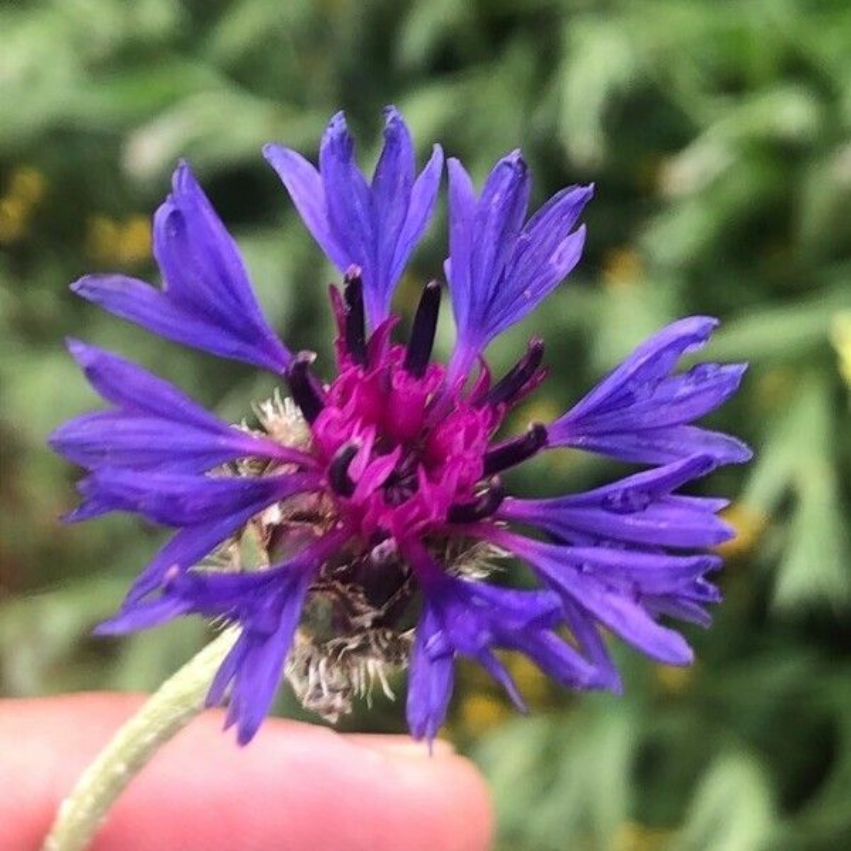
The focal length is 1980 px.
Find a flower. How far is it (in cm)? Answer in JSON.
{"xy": [397, 454], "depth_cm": 11.9}
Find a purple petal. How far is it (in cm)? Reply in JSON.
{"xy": [152, 423], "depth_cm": 11.4}
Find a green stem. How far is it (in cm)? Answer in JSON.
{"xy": [136, 746], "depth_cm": 12.3}
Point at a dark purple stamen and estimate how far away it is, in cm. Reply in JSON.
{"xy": [355, 315], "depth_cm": 12.4}
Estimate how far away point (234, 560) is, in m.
0.119
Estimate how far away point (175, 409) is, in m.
0.116
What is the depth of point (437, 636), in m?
0.111
